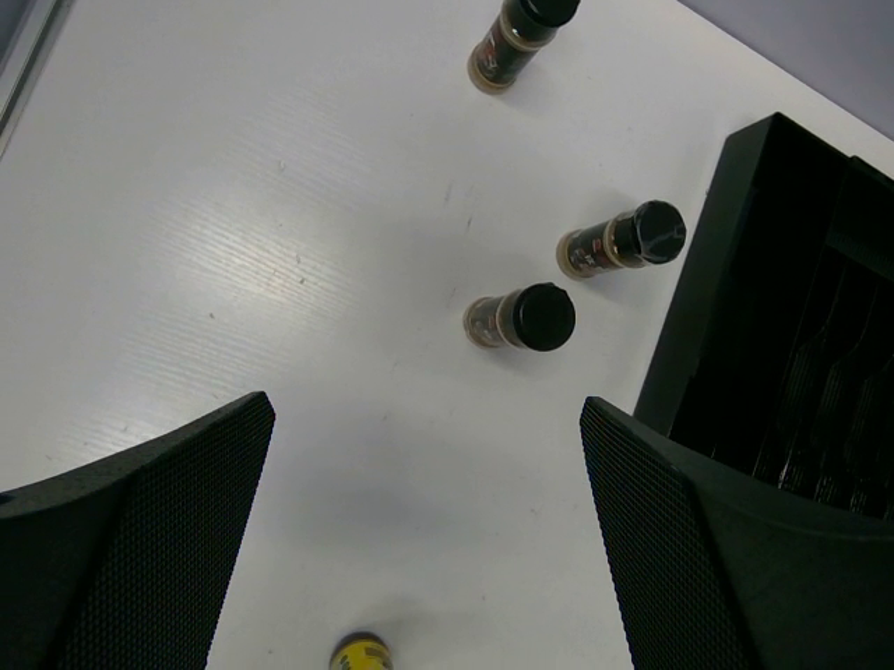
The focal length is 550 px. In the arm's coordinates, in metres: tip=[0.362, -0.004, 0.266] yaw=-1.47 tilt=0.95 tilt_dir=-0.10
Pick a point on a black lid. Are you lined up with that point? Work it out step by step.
Black lid: at (545, 307)
Where the gripper would land if it went straight down: (344, 377)
Gap right in the image: about 0.107 m
Gap up in the image: about 0.044 m
Image right, in the arm's axes = (cos(yaw), sin(yaw)) = (cos(-1.47), sin(-1.47)) = (0.101, -0.995)
Image up, in the arm's axes = (-sin(yaw), cos(yaw)) = (0.995, 0.101)
Move = gap right * image right + gap up * image up = 0.107 * (0.101, -0.995) + 0.044 * (0.995, 0.101) = (0.055, -0.102) m
Goal = tip + move = (0.362, -0.004) + (0.055, -0.102) = (0.417, -0.106) m
Length of the move = sqrt(0.055^2 + (-0.102)^2) = 0.116 m
Lined up (within 0.02 m)? 0.116 >= 0.02, so no
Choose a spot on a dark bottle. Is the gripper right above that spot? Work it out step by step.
Dark bottle: at (647, 236)
Where the gripper would land if it went straight down: (344, 377)
Gap right in the image: about 0.175 m
Gap up in the image: about 0.091 m
Image right, in the arm's axes = (cos(yaw), sin(yaw)) = (cos(-1.47), sin(-1.47)) = (0.101, -0.995)
Image up, in the arm's axes = (-sin(yaw), cos(yaw)) = (0.995, 0.101)
Move = gap right * image right + gap up * image up = 0.175 * (0.101, -0.995) + 0.091 * (0.995, 0.101) = (0.108, -0.165) m
Goal = tip + move = (0.362, -0.004) + (0.108, -0.165) = (0.470, -0.169) m
Length of the move = sqrt(0.108^2 + (-0.165)^2) = 0.197 m
Lined up (within 0.02 m)? 0.197 >= 0.02, so no
